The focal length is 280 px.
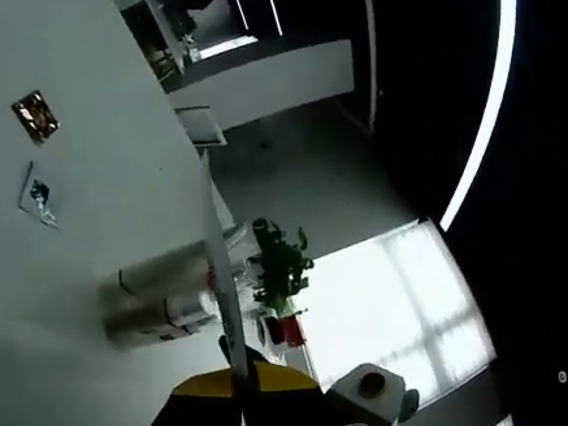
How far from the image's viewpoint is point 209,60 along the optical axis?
280.7 cm

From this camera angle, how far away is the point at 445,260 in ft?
8.497

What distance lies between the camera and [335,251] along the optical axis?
282.1cm

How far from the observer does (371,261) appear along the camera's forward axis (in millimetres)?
2736

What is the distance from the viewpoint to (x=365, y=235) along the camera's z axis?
2.877m

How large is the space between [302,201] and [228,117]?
1.306m

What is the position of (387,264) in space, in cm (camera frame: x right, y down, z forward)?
(109.7, 50.5, 268.8)

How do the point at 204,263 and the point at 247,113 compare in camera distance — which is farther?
the point at 247,113

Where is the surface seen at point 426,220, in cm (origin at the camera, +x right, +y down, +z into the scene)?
(167.0, 4.7, 288.6)

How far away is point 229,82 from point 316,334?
2712 mm

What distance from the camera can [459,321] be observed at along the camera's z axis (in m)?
2.207

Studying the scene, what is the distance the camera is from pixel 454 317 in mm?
2243

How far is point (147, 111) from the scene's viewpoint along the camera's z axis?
0.685m

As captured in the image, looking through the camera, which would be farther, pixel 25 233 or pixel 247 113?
pixel 247 113

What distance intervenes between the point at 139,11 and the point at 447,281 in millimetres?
4704

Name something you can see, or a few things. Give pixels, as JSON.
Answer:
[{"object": "sachet", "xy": [217, 283]}]

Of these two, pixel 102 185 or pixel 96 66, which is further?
pixel 96 66

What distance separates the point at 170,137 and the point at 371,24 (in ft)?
8.652
